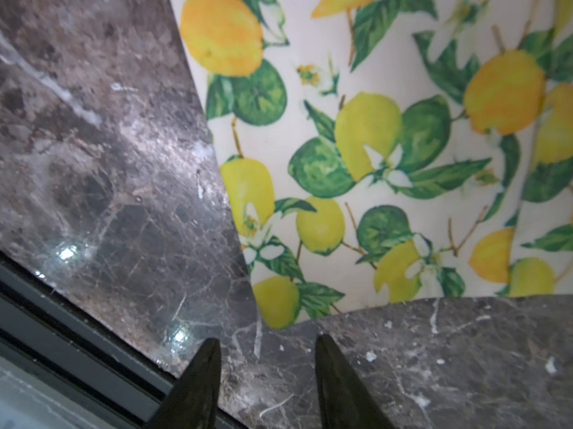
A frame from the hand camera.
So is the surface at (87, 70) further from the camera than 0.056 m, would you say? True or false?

True

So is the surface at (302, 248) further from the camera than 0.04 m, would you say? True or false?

True

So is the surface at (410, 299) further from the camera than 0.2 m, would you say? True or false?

False

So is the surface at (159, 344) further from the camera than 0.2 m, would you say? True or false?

False

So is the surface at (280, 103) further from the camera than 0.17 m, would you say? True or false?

False

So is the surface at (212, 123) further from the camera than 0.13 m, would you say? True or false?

False

